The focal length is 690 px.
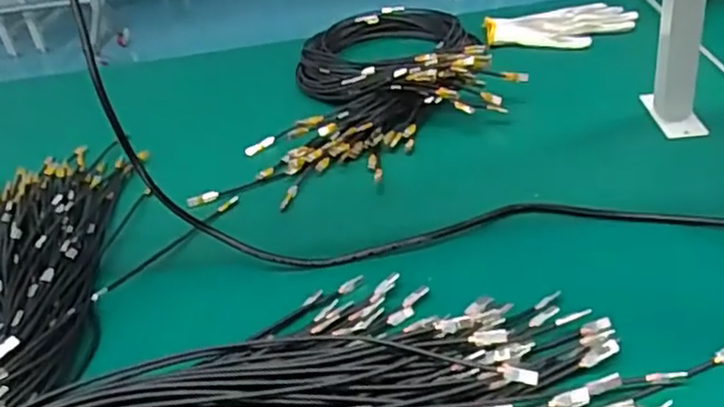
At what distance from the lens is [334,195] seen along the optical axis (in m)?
0.695

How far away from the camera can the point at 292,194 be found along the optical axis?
70.7 centimetres

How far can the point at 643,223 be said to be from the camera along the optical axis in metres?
0.563

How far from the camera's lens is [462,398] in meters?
0.442

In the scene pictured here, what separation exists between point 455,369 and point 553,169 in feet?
1.045

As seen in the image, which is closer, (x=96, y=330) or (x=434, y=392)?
(x=434, y=392)

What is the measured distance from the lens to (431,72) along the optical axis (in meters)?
0.786

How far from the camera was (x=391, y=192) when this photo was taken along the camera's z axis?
2.241ft

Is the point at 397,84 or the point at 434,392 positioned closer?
the point at 434,392

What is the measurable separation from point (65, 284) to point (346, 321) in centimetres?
26.3

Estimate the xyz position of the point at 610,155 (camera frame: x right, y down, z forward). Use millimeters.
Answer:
(255, -50, 708)

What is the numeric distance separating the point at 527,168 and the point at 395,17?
46.7 cm

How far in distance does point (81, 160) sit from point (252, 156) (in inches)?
8.45

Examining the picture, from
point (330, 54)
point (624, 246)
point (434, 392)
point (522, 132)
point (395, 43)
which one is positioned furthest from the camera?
point (395, 43)

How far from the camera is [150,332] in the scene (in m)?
0.572

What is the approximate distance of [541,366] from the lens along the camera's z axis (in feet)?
1.489

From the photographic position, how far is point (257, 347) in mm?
517

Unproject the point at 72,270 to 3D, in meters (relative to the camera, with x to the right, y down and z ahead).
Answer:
(-0.263, 0.060, 0.634)

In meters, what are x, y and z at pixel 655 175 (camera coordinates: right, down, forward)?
(0.288, -0.028, 0.676)

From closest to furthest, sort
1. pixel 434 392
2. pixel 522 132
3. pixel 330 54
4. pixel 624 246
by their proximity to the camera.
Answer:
1. pixel 434 392
2. pixel 624 246
3. pixel 522 132
4. pixel 330 54

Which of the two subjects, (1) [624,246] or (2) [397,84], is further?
(2) [397,84]

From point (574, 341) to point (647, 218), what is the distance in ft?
0.504

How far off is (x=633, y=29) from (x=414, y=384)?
0.674 meters
